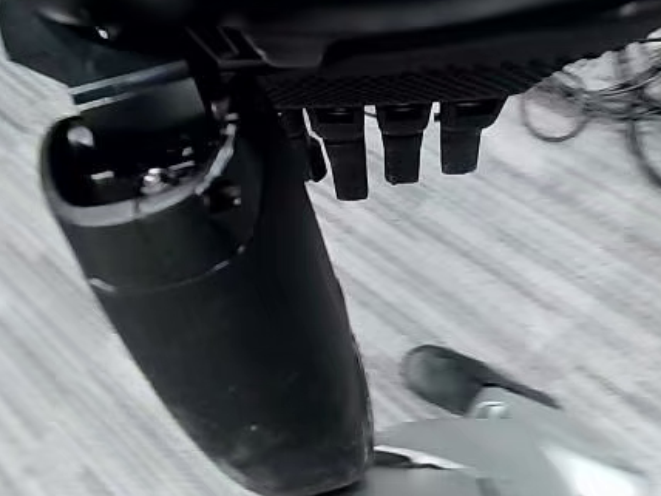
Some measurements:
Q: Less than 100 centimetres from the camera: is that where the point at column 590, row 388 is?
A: Yep
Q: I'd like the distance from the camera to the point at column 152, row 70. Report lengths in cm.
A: 6.1 centimetres
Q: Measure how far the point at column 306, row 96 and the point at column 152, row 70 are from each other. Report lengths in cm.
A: 2.5 centimetres
